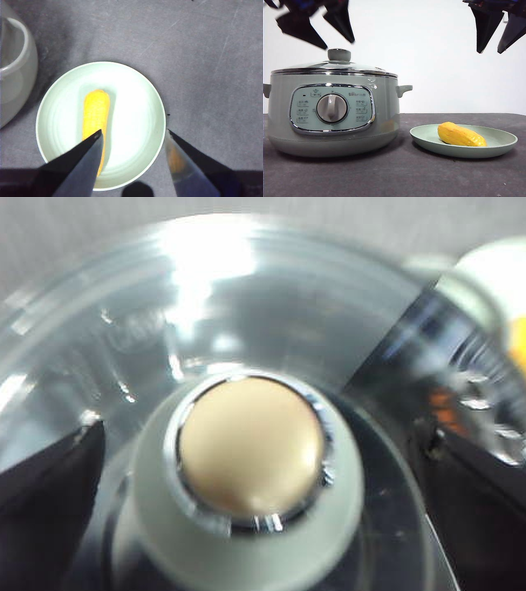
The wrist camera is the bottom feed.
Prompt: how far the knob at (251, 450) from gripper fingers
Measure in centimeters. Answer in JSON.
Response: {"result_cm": 1}

